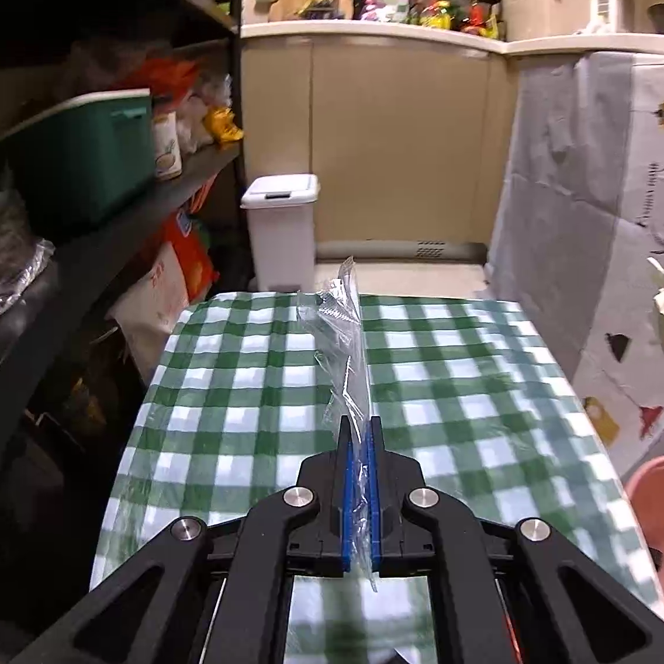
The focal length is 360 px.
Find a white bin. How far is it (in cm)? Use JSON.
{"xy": [278, 202], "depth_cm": 80.8}
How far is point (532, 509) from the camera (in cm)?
25.5
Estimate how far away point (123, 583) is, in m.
0.04
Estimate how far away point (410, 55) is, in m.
0.81
